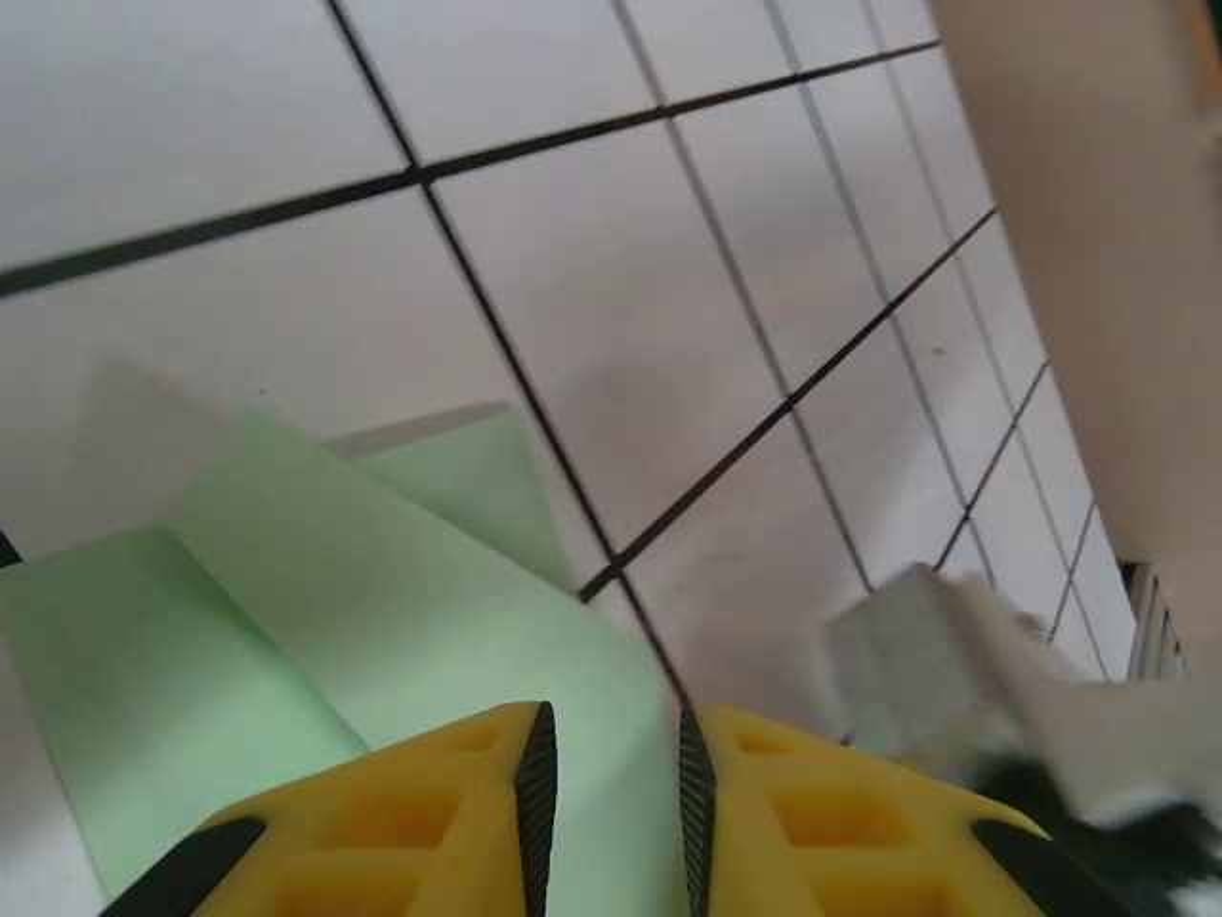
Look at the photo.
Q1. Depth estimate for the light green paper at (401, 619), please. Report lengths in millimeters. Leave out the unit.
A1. 144

